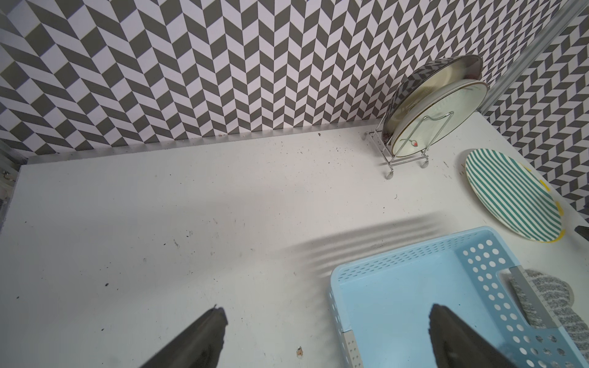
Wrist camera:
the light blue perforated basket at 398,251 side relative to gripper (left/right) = right
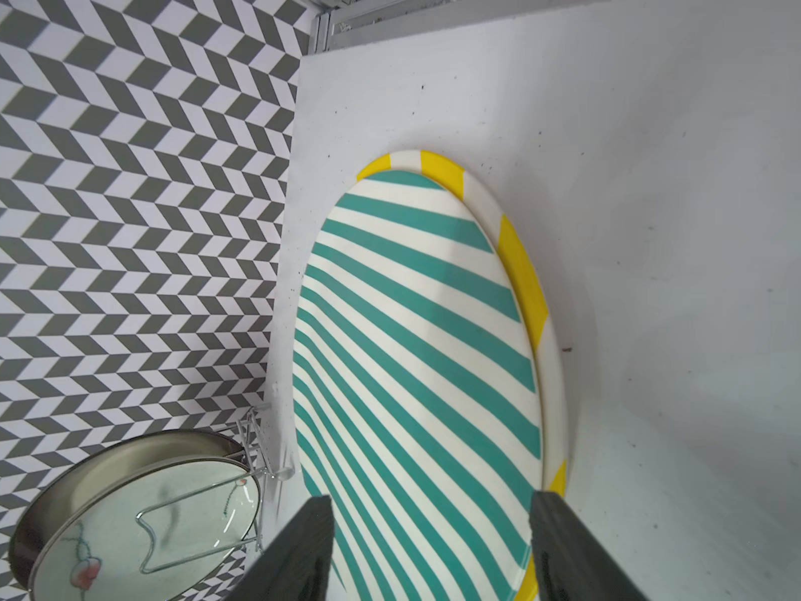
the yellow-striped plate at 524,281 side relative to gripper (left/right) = right
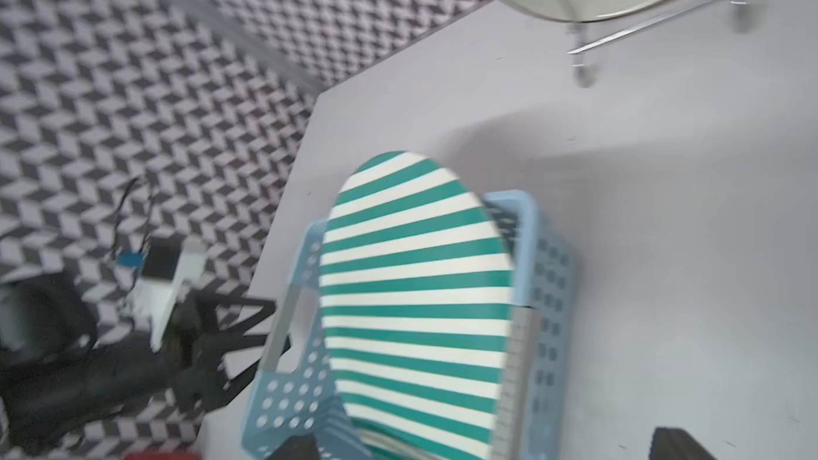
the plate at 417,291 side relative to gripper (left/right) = left
